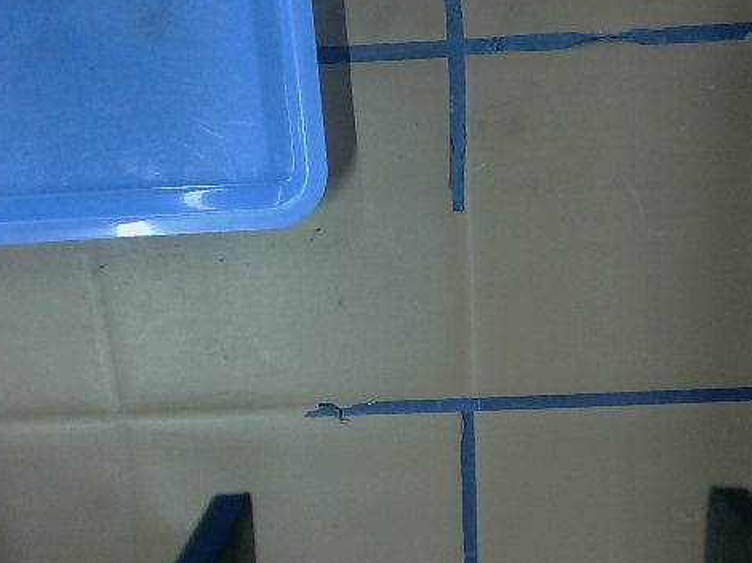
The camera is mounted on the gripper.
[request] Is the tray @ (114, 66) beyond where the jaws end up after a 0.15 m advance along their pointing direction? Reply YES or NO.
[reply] YES
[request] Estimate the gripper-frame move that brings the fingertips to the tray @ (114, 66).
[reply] Left by 20 cm; up by 13 cm; forward by 31 cm
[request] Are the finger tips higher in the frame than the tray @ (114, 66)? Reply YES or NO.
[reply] NO
